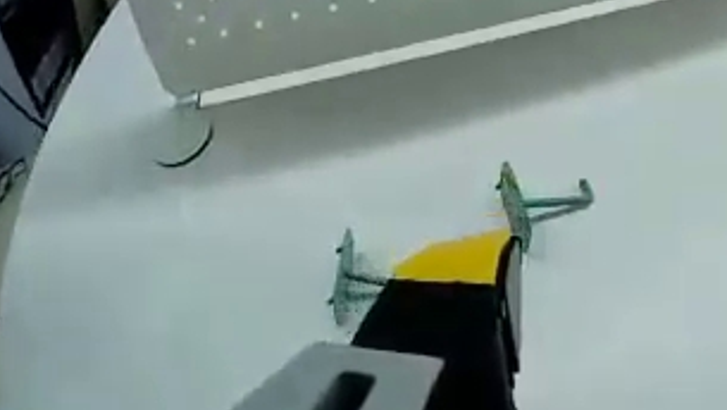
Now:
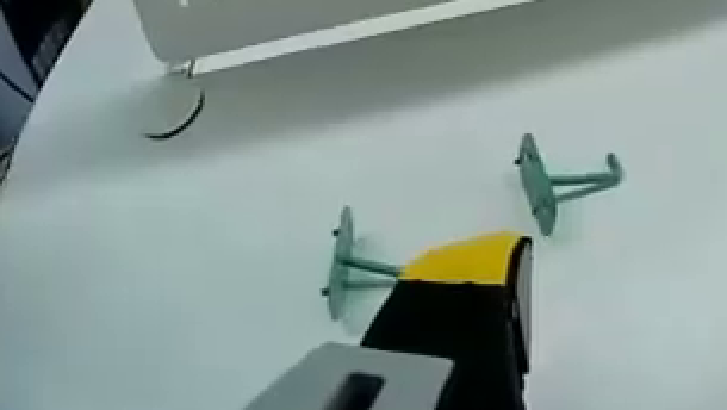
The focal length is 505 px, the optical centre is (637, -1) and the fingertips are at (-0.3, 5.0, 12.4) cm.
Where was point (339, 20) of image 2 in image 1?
[337, 56]
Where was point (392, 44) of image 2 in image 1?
[386, 77]
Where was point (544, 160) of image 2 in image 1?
[520, 186]
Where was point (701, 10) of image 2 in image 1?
[679, 40]
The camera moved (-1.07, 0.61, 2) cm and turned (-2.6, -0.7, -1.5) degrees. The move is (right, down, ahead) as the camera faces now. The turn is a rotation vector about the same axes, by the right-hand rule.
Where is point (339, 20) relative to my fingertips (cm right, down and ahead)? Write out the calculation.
In image 1: (337, 56)
Lens distortion: too large to triangulate
Depth by eye ≈ 26.2 cm
Right of the camera ≈ -17.6 cm
Down from the camera ≈ 1.2 cm
Offset = (right, down, depth) - fingertips = (-17.6, 1.2, 26.2) - (-0.3, 5.0, 12.4) = (-17.3, -3.8, 13.8) cm
Between the fingers? no
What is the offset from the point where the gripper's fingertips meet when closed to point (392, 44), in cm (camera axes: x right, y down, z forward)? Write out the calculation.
In image 1: (386, 77)
Lens distortion: too large to triangulate
Depth by eye ≈ 27.1 cm
Right of the camera ≈ -14.4 cm
Down from the camera ≈ 2.6 cm
Offset = (right, down, depth) - fingertips = (-14.4, 2.6, 27.1) - (-0.3, 5.0, 12.4) = (-14.1, -2.4, 14.7) cm
Between the fingers? no
